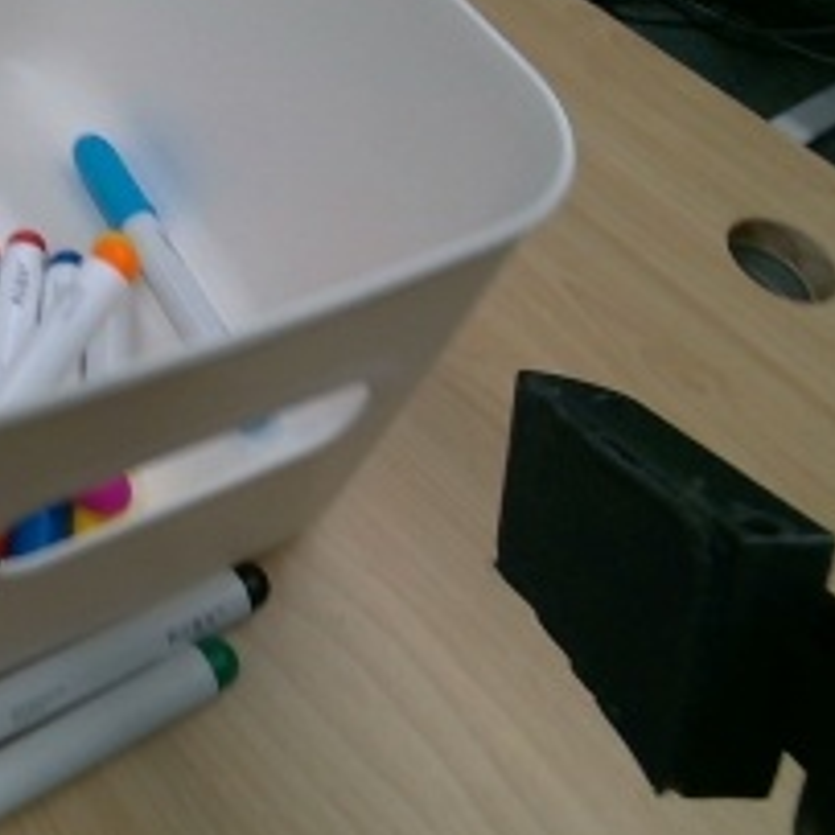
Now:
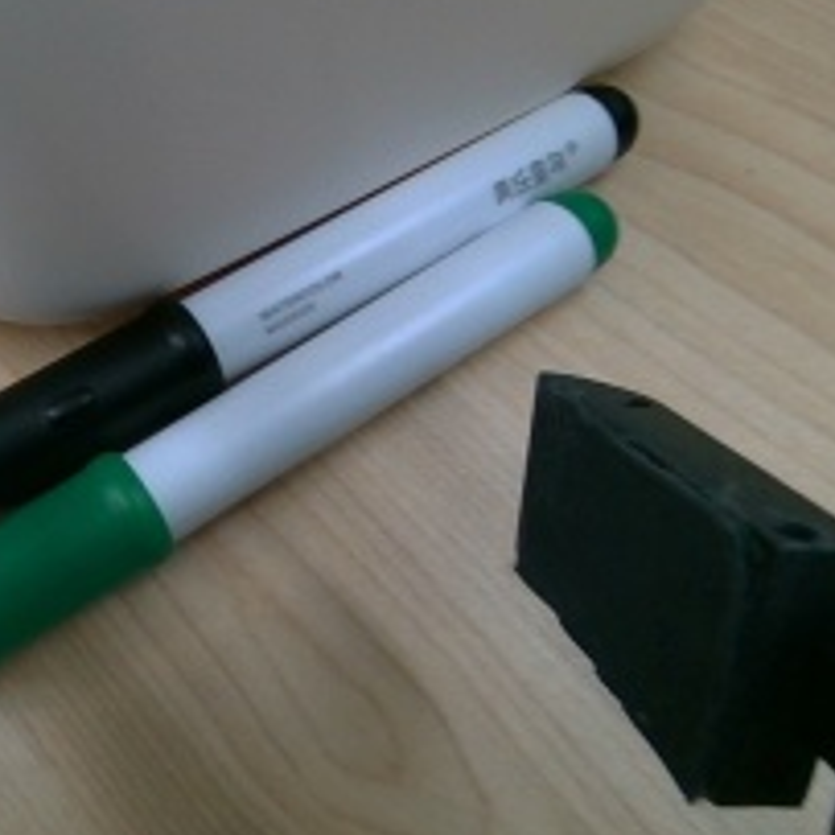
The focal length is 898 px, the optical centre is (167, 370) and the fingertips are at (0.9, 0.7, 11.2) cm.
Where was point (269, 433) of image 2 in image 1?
[7, 788]
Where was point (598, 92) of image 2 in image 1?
[243, 570]
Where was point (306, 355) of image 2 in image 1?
[34, 738]
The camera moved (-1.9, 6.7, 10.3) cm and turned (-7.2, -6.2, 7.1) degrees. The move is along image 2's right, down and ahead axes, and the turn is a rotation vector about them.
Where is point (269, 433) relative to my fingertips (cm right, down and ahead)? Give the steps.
Same point in image 1: (7, 788)
Lens distortion: small
Without the rotation = (7, 788) rotated by (7.2, 6.2, -7.1) degrees = (154, 664)
Disparity in y = 664 - 433 = 231 px
Pixels from centre = 664 - 370 = 294 px
Depth = (focal length · move down - pixels from centre · move ahead) / disparity = (898 · 6.7 - 294 · 10.3) / 231 = (6016.6 - 3028.2) / 231 = 2988.4 / 231 = 12.9 cm
Right of the camera = (x - centre x) · depth / focal length = (269 - 167) · 12.9 / 898 = 1.5 cm
Down from the camera = (y - centre y) · depth / focal length = (433 - 370) · 12.9 / 898 = 0.9 cm
Offset = (right, down, depth) - fingertips = (1.5, 0.9, 12.9) - (0.9, 0.7, 11.2) = (0.6, 0.2, 1.7) cm
Between the fingers? no
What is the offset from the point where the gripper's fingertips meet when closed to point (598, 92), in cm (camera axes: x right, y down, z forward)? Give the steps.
Same point in image 1: (243, 570)
Lens distortion: small
Without the rotation = (243, 570) rotated by (7.2, 6.2, -7.1) degrees = (357, 440)
Disparity in y = 440 - 92 = 348 px
Pixels from centre = 440 - 370 = 70 px
Depth = (focal length · move down - pixels from centre · move ahead) / disparity = (898 · 6.7 - 70 · 10.3) / 348 = (6016.6 - 721) / 348 = 5295.6 / 348 = 15.2 cm
Right of the camera = (x - centre x) · depth / focal length = (598 - 167) · 15.2 / 898 = 7.3 cm
Down from the camera = (y - centre y) · depth / focal length = (92 - 370) · 15.2 / 898 = -4.7 cm
Offset = (right, down, depth) - fingertips = (7.3, -4.7, 15.2) - (0.9, 0.7, 11.2) = (6.4, -5.4, 4.0) cm
Between the fingers? no
